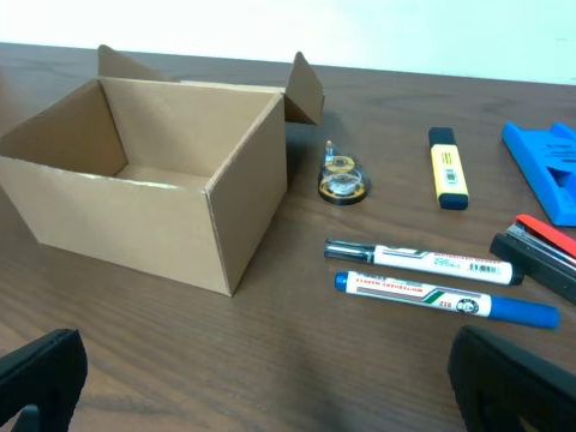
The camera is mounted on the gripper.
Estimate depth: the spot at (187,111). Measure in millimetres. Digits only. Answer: 352
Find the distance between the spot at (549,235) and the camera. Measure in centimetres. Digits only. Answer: 29.5
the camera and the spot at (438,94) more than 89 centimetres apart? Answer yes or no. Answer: no
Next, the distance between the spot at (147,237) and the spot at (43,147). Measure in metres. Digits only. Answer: 0.140
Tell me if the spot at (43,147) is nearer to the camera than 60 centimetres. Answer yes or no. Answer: yes
